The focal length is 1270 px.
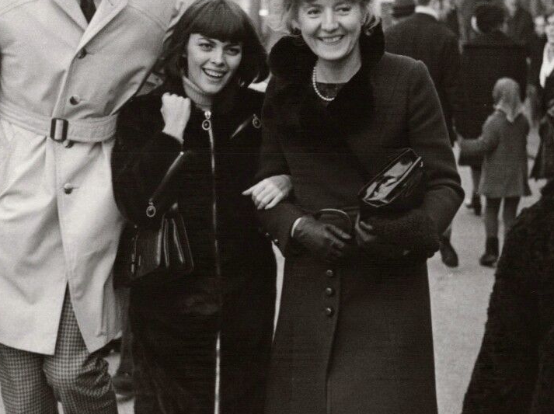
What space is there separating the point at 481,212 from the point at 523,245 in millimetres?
8087

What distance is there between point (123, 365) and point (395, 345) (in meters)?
2.45

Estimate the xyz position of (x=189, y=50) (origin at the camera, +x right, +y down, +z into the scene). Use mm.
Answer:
(-219, -391, 3180)

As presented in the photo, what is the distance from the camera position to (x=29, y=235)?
3.29 m

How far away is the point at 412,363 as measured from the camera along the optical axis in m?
3.05

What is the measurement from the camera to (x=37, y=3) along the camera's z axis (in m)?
3.25

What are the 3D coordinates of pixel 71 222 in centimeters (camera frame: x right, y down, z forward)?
(-53, 4, 328)

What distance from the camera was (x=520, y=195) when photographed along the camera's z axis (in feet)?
26.7

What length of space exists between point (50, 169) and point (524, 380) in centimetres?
164

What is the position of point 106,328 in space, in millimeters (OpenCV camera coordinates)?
(-456, 325, 3389)

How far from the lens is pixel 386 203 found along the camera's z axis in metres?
2.89

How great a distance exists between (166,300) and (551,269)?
1.46 m

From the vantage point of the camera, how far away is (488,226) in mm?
8248

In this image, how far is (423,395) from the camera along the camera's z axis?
3.06 meters

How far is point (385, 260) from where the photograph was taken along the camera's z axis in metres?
2.96

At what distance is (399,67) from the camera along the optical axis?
304 centimetres

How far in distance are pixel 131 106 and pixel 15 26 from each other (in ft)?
1.19

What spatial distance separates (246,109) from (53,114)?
1.68 feet
